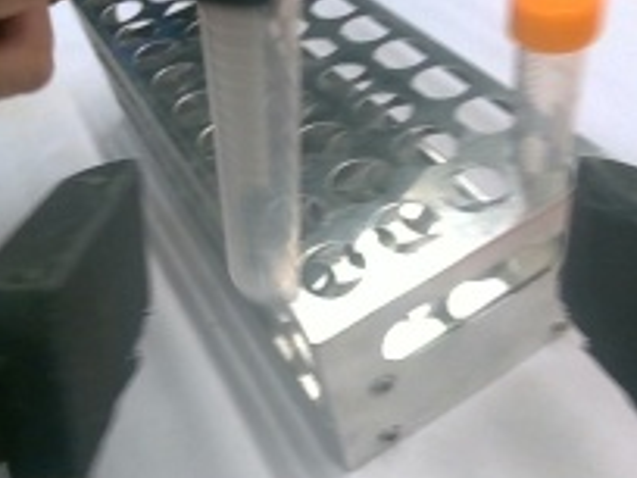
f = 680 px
Seen from the camera, the point at [113, 279] lies at a depth of 84 mm.
A string stretched from the tube seen at [257, 151] to the point at [163, 232] would measure 202 mm.
From the lens, the point at [479, 295] is about 200 mm away.
The metal rack seen at [382, 354] appears at a camera distance of 186 mm.
Measured from the camera, the point at [429, 1] sits behind the tube seen at [257, 151] by 288 mm.
Straight-line distance, the point at [82, 467] to the metal rack seen at [382, 354]: 118 mm.
Depth-wise, of the point at [444, 10] and the point at [163, 232], the nearer is the point at [163, 232].
